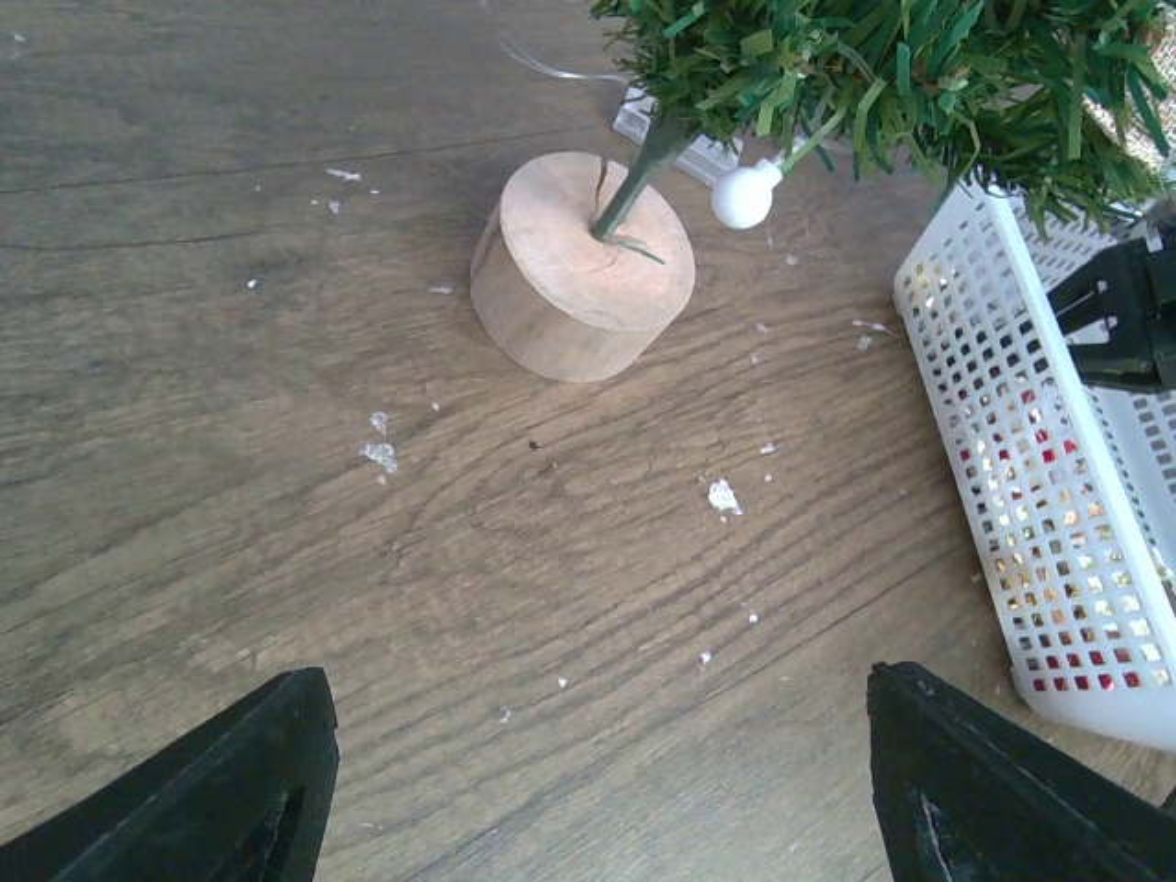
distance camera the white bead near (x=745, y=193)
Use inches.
I'd say 7.2 inches.
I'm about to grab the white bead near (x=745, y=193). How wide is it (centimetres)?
Just about 1.5 centimetres.
